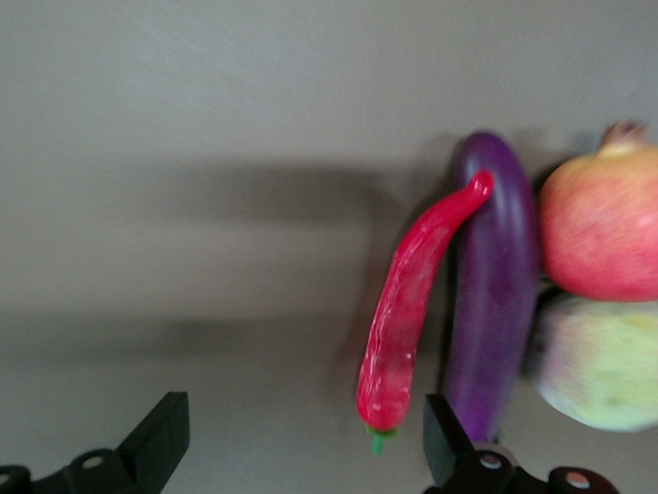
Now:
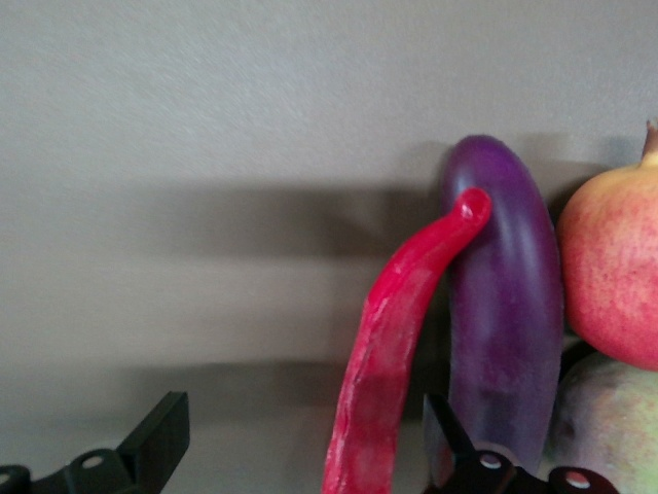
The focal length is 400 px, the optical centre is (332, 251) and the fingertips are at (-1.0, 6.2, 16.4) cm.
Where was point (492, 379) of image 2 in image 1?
[488, 307]
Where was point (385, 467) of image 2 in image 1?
[407, 376]
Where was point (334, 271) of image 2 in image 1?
[371, 230]
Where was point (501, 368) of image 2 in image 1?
[494, 299]
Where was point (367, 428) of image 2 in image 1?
[394, 348]
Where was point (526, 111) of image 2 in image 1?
[518, 112]
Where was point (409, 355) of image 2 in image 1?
[427, 293]
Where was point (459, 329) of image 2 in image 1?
[464, 273]
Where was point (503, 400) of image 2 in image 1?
[494, 322]
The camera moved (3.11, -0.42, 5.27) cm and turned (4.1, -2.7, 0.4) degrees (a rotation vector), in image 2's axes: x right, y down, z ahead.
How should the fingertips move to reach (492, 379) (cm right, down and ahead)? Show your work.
Match in image 1: (488, 307)
Lens distortion: small
With the camera's turn undone = (488, 307) rotated by (-4.1, 2.7, -0.4) degrees = (513, 337)
Shift in y = 337 - 379 = -42 px
Pixels from centre = 337 - 251 = 86 px
Depth = (focal length × move down - pixels from centre × move ahead) / shift = (400 × (-0.42) - 86 × 5.27) / (-42) = (-168 - 453.22) / (-42) = -621.22 / (-42) = 14.8 cm
Right of the camera = (x - centre x) × depth / focal length = (492 - 332) × 14.8 / 400 = 5.9 cm
Down from the camera = (y - centre y) × depth / focal length = (379 - 251) × 14.8 / 400 = 4.7 cm
From the fingertips = (right, down, depth) - fingertips = (5.9, 4.7, 14.8) - (-1.0, 6.2, 16.4) = (6.9, -1.5, -1.6) cm
If I closed now, would that point be between the fingertips? no
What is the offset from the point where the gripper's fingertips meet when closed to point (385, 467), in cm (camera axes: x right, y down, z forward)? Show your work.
Match in image 1: (407, 376)
Lens distortion: small
With the camera's turn undone = (407, 376) rotated by (-4.1, 2.7, -0.4) degrees = (430, 409)
Shift in y = 409 - 467 = -58 px
Pixels from centre = 409 - 251 = 158 px
Depth = (focal length × move down - pixels from centre × move ahead) / shift = (400 × (-0.42) - 158 × 5.27) / (-58) = (-168 - 832.66) / (-58) = -1000.66 / (-58) = 17.3 cm
Right of the camera = (x - centre x) × depth / focal length = (385 - 332) × 17.3 / 400 = 2.3 cm
Down from the camera = (y - centre y) × depth / focal length = (467 - 251) × 17.3 / 400 = 9.3 cm
From the fingertips = (right, down, depth) - fingertips = (2.3, 9.3, 17.3) - (-1.0, 6.2, 16.4) = (3.3, 3.1, 0.9) cm
If I closed now, would that point be between the fingertips? no
